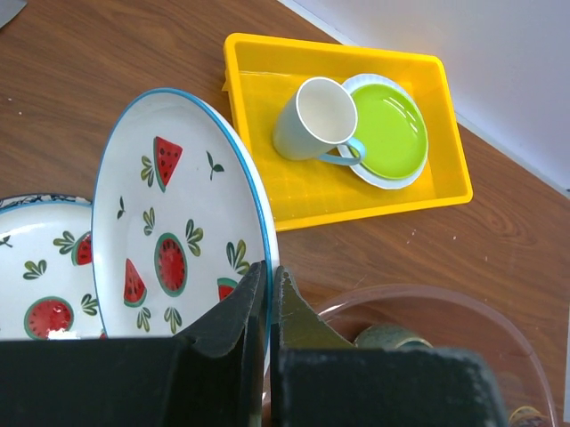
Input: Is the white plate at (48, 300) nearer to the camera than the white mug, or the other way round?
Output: the white plate
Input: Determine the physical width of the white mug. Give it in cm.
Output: 9.2 cm
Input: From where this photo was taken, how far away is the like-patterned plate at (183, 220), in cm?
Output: 19.0 cm
